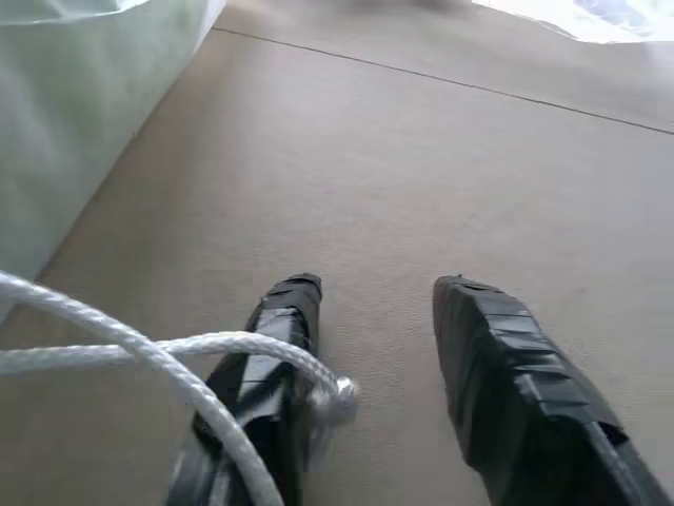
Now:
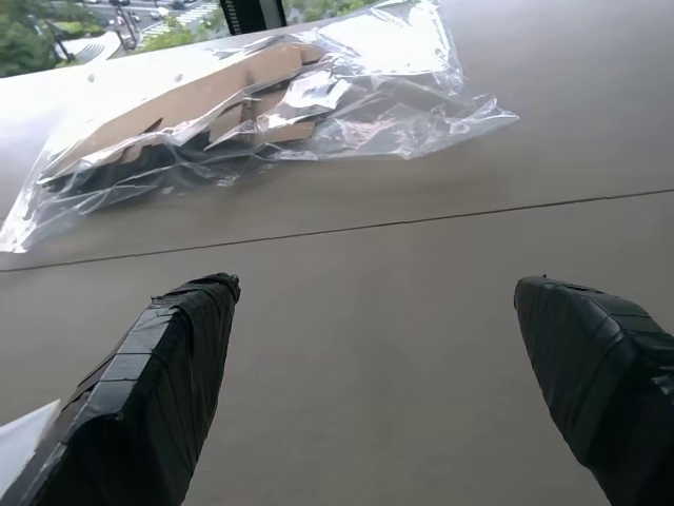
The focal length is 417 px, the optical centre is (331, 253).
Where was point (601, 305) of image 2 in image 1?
on the gripper
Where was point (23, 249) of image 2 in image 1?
out of view
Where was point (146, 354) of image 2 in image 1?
on the gripper
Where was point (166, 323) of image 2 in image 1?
on the gripper
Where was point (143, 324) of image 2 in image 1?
on the gripper
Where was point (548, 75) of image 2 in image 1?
out of view
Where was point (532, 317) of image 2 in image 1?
on the gripper
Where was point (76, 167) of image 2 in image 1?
out of view
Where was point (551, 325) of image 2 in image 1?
on the gripper
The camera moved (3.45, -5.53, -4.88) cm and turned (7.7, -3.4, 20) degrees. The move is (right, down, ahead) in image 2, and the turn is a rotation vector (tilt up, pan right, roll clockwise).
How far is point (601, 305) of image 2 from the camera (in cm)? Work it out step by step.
In image 1: it moves with the camera, so can't triangulate
Depth ≈ 7.2 cm
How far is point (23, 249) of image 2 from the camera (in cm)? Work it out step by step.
In image 1: out of view, so can't triangulate
Depth ≈ 28.7 cm
